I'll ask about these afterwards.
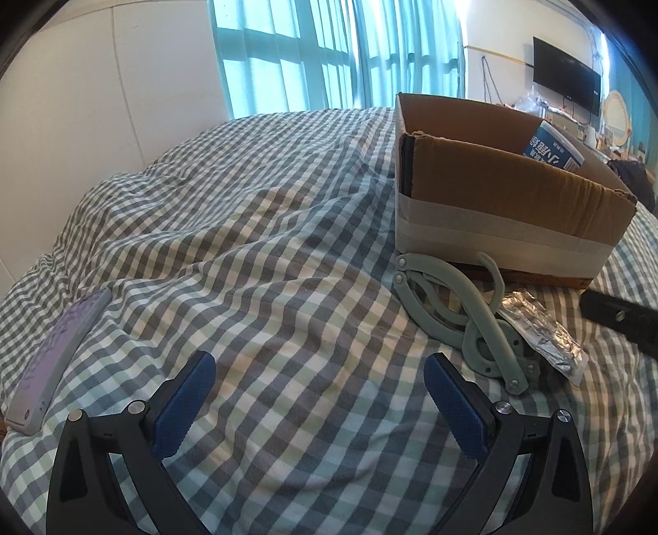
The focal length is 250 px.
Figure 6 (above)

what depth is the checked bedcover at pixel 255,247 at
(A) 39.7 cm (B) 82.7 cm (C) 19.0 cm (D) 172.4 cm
C
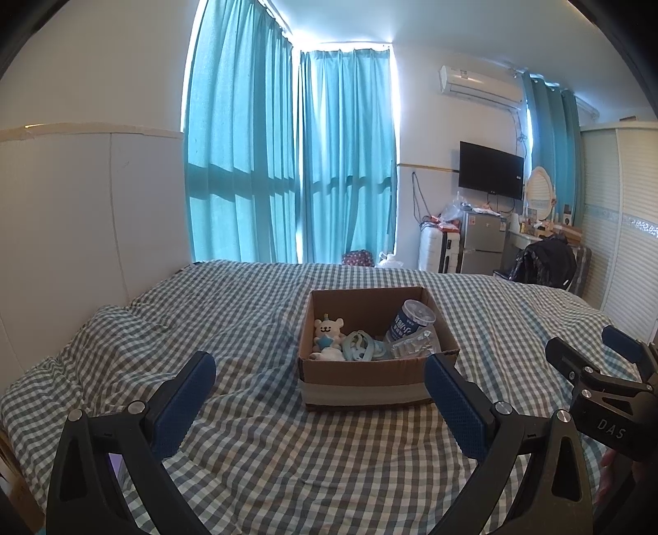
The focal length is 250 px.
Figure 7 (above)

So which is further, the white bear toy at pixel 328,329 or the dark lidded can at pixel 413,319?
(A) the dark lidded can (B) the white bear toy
B
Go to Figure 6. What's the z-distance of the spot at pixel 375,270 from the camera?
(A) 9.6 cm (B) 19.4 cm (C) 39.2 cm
B
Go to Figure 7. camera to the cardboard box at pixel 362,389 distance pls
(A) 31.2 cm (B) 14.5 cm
A
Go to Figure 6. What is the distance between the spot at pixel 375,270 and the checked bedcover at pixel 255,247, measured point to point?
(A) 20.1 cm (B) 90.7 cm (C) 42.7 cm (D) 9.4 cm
D
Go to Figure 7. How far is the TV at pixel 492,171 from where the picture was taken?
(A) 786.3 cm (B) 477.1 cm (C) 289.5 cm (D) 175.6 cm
D
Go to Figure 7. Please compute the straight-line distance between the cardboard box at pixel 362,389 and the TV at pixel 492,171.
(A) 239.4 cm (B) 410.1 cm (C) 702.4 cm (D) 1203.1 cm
A
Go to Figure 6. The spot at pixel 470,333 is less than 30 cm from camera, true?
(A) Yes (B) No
A
